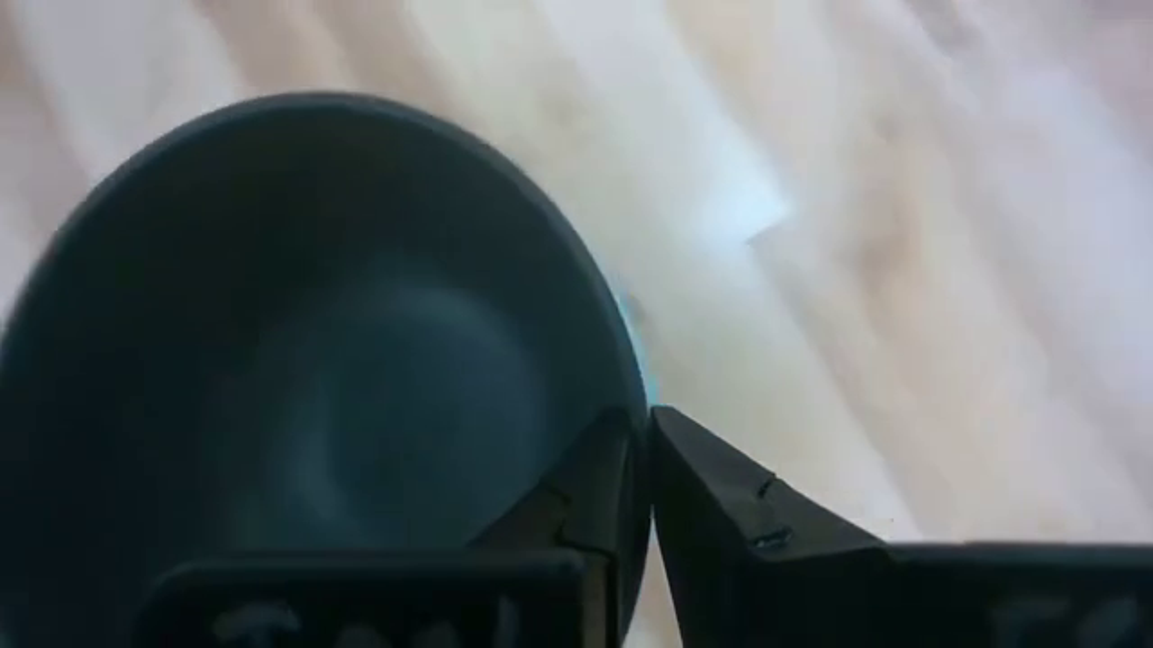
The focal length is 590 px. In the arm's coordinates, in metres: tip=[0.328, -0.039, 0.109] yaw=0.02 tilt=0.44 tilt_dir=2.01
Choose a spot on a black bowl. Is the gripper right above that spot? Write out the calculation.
Black bowl: at (308, 377)
Going straight down, the gripper lands at: (664, 387)
Gap right in the image ≈ -0.092 m
Gap up in the image ≈ 0.006 m
Image right, in the arm's axes = (cos(yaw), sin(yaw)) = (cos(0.02), sin(0.02)) = (1.000, 0.020)
Image up, in the arm's axes = (-sin(yaw), cos(yaw)) = (-0.020, 1.000)
Move = gap right × image right + gap up × image up = -0.092 × (1.000, 0.020) + 0.006 × (-0.020, 1.000) = (-0.092, 0.004) m
Target = tip + move = (0.328, -0.039) + (-0.092, 0.004) = (0.236, -0.035) m
Length of the move = √((-0.092)² + 0.004²) = 0.092 m
Lined up (within 0.02 m)? 0.092 ≥ 0.02, so no
